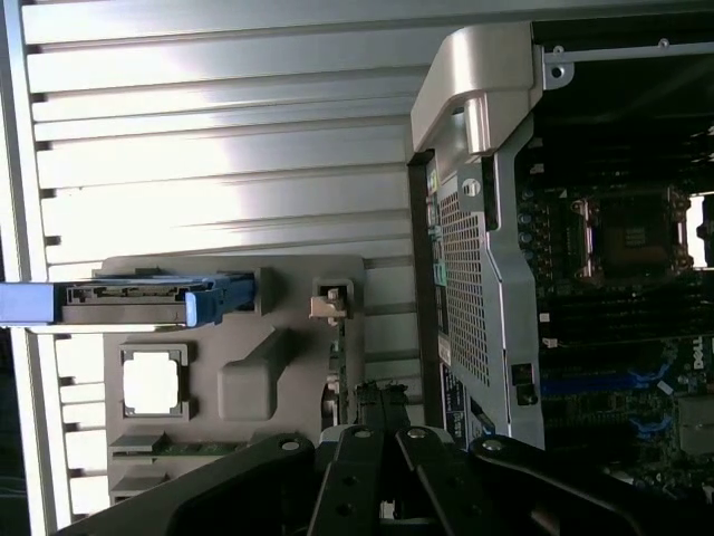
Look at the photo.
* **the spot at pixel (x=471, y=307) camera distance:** 25.6 centimetres
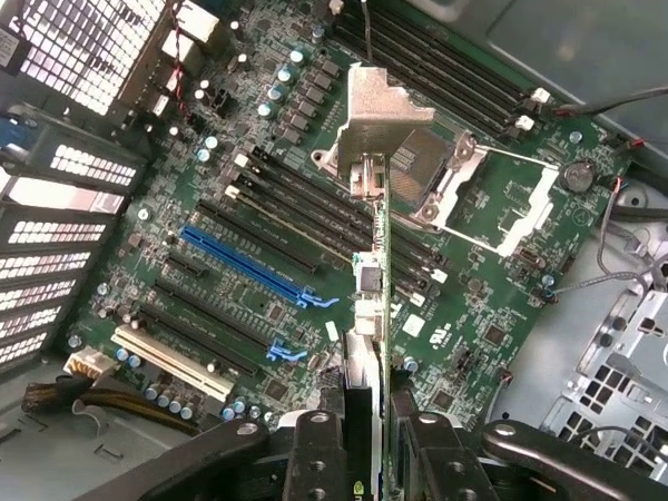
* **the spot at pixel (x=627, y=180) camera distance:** 31.7 centimetres
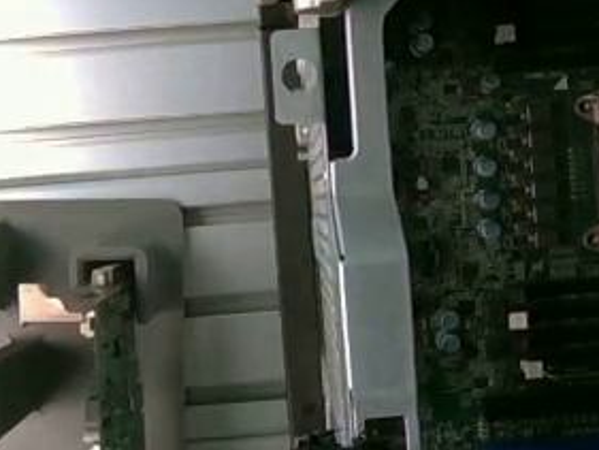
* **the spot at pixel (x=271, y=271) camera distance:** 37.1 centimetres
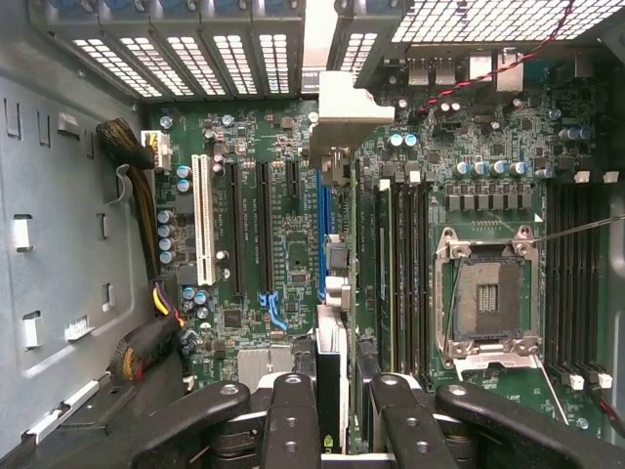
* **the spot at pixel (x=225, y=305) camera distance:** 26.9 centimetres
